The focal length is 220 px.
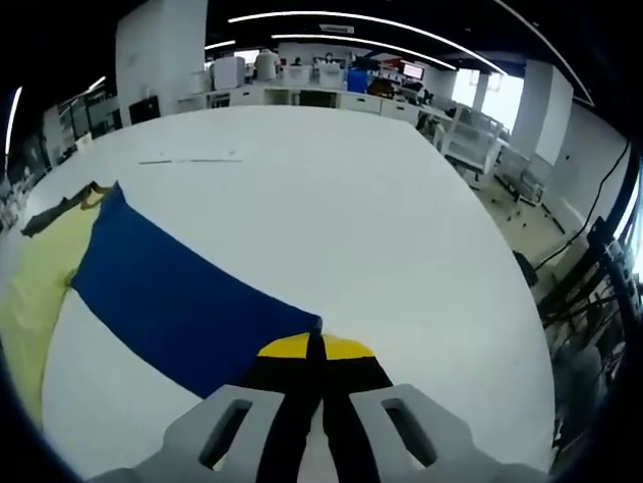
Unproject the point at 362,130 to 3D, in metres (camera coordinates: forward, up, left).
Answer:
(0.524, 0.300, -0.113)

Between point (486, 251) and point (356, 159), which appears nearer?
point (486, 251)

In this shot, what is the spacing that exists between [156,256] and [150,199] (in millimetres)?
145

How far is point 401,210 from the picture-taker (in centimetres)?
25.7

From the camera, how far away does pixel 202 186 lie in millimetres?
265

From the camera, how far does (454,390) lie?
4.13 inches

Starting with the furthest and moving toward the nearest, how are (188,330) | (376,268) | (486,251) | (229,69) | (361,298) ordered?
(229,69) → (486,251) → (376,268) → (361,298) → (188,330)

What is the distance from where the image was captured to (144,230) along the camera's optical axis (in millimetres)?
187

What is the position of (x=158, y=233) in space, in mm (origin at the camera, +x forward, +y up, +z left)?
(186, 8, 178)

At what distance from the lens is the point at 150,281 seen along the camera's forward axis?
5.67 inches

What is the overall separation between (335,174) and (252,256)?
18.6cm

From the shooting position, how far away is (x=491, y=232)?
0.245 metres

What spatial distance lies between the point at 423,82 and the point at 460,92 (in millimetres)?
920

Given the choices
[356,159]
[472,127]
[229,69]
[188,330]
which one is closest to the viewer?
[188,330]

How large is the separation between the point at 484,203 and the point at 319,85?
215.8 cm

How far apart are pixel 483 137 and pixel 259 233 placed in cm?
222.3

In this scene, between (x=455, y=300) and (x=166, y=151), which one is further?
(x=166, y=151)

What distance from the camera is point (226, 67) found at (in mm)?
1560

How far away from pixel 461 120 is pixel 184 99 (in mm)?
2968

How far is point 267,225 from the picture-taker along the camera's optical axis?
0.215m

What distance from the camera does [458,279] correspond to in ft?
0.594

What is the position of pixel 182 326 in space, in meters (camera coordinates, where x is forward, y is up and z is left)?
(0.123, -0.061, 0.100)

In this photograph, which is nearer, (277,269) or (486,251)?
(277,269)
